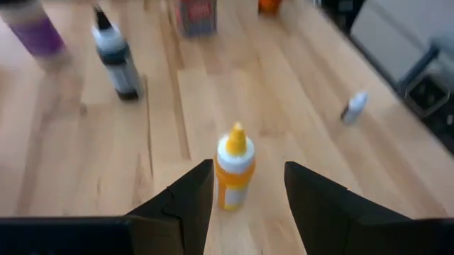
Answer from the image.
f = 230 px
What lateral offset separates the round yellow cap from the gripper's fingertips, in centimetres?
0.6 centimeters to the left

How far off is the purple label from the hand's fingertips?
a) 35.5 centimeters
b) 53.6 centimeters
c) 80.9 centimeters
a

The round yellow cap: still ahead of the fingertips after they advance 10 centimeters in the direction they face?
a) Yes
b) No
b

